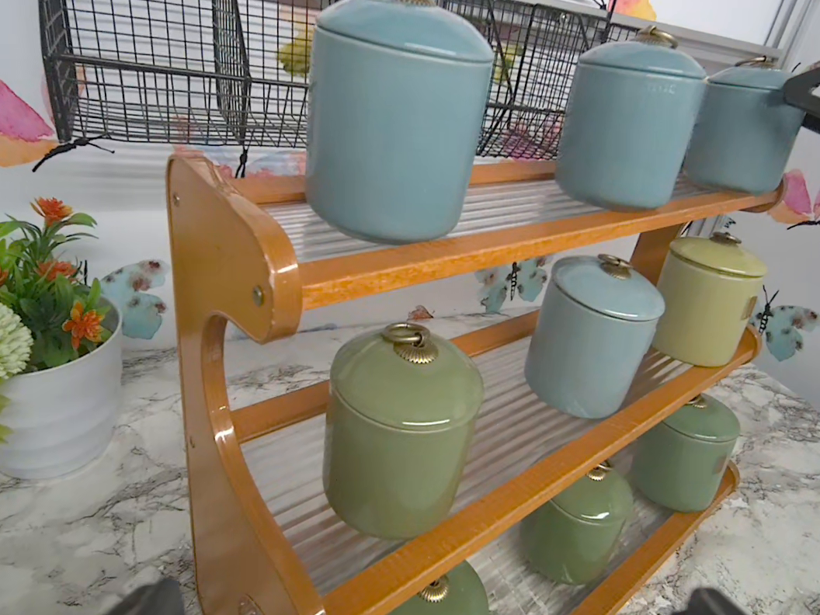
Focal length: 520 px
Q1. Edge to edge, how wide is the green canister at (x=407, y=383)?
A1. 0.068 m

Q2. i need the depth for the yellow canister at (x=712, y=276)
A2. 0.421 m

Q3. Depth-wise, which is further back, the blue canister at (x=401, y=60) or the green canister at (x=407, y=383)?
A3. The green canister

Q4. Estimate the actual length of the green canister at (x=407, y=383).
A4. 0.098 m

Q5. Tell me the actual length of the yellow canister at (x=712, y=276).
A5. 0.109 m

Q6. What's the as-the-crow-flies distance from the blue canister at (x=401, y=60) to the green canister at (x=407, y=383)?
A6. 0.126 m

